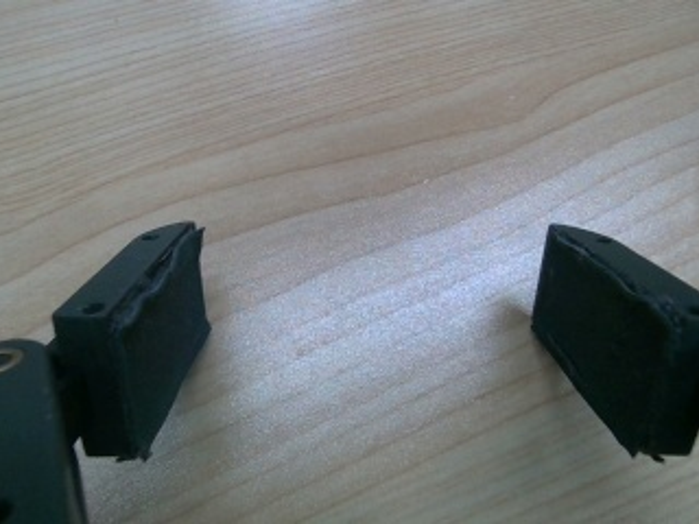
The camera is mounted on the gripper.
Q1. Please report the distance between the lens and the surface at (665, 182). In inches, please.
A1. 4.9

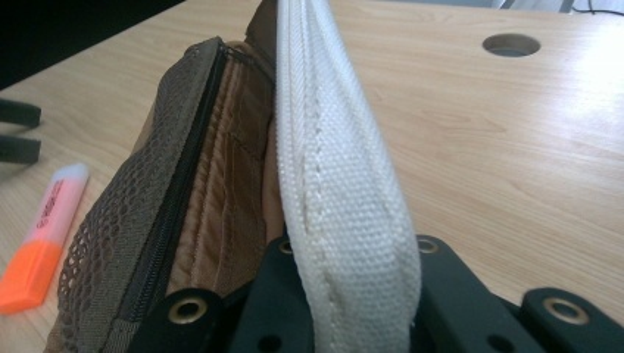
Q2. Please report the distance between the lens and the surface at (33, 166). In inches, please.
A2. 11.7

